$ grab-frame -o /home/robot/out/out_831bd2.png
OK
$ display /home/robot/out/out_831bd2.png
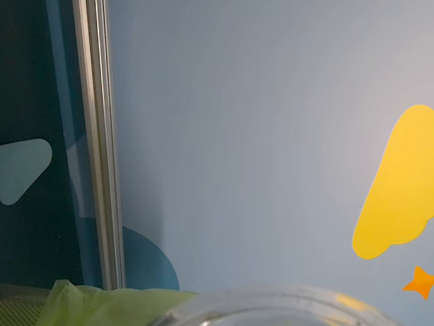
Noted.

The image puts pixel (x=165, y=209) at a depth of 59.1 cm.
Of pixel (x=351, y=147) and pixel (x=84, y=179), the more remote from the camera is pixel (x=84, y=179).
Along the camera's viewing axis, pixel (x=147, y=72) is 50.6 cm out.
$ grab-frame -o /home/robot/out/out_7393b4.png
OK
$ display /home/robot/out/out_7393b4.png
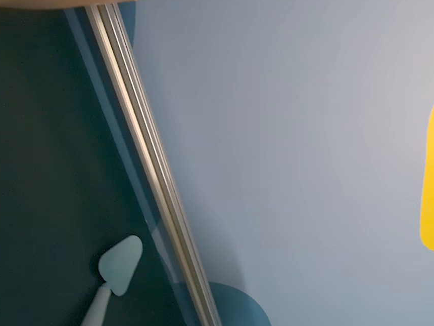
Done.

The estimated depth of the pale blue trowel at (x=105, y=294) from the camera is 49.4 cm.
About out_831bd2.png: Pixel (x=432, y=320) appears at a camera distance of 57.1 cm.
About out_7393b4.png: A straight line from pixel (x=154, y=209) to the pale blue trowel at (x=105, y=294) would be 16.5 cm long.
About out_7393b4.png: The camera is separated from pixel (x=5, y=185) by 39.6 cm.
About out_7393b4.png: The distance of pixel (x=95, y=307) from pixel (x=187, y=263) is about 19.1 cm.
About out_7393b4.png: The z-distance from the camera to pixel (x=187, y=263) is 62.6 cm.
